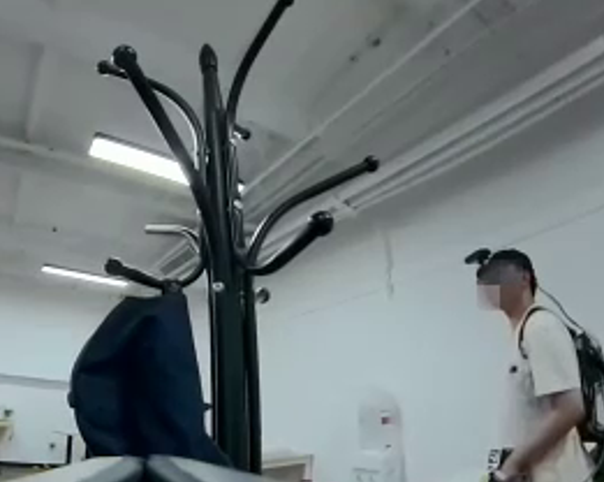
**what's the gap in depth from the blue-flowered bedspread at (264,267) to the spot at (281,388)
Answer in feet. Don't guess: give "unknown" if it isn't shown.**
unknown

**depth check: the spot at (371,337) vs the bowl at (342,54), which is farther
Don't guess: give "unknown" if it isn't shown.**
unknown

